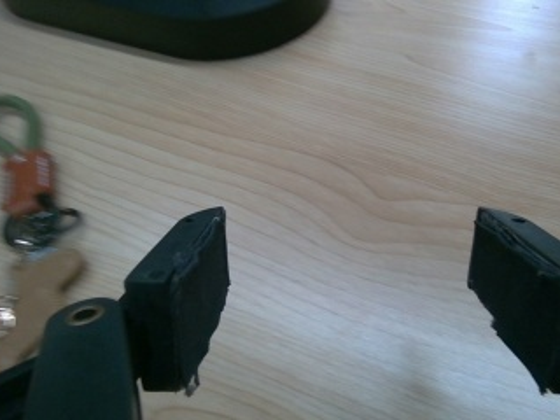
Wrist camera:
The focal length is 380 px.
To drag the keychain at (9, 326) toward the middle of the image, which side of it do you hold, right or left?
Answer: Right
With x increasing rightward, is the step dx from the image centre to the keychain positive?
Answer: No
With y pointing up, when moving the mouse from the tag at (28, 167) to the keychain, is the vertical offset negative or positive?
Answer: Negative
